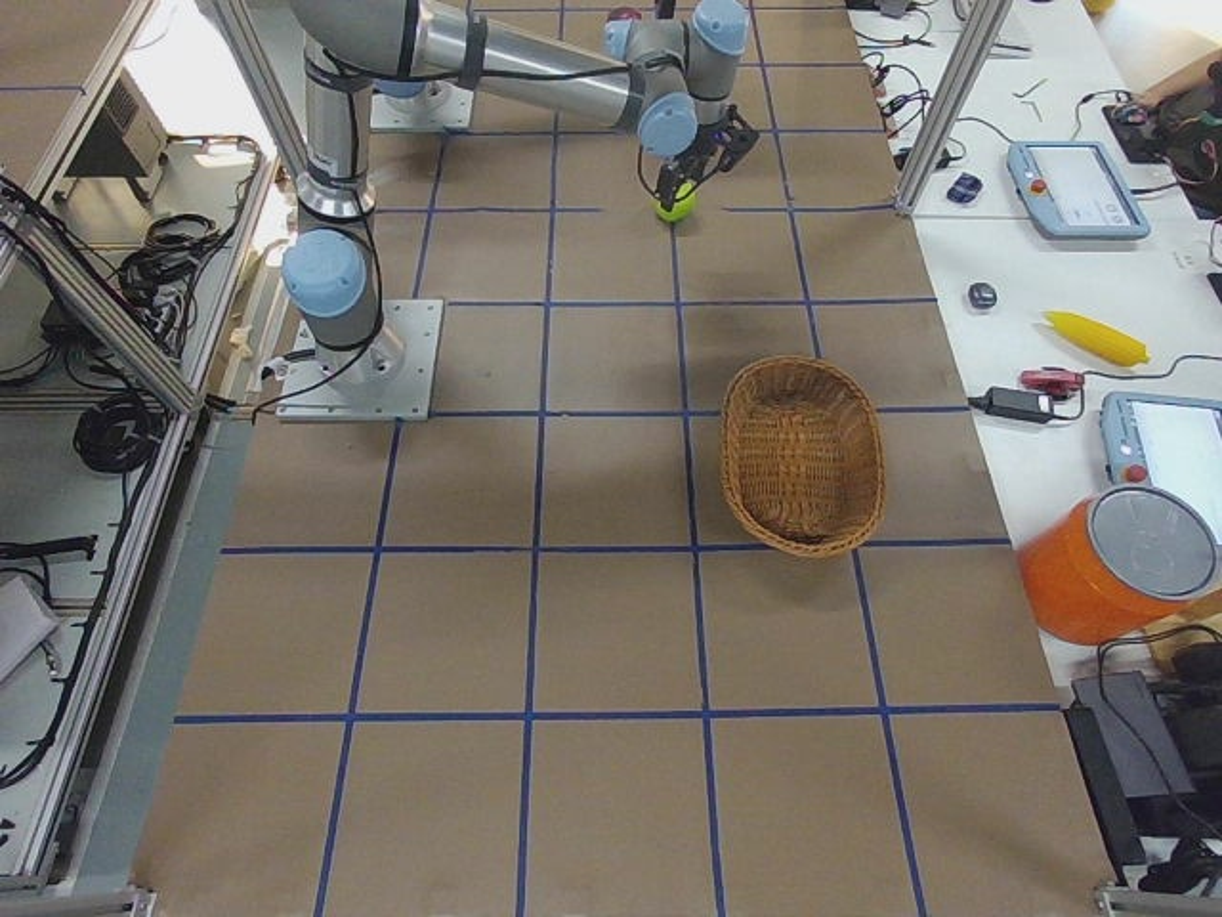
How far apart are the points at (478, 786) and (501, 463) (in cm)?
47.1
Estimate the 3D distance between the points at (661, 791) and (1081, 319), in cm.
114.2
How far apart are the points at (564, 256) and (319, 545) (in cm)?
68.7
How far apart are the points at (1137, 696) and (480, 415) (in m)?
1.027
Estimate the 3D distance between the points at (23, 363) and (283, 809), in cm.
187.1
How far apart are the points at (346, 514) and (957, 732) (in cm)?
92.2
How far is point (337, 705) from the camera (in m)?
0.952
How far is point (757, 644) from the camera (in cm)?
98.9
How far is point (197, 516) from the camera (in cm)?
197.7
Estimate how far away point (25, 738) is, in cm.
154.6
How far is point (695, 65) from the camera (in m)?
0.959
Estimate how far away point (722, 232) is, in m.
1.389
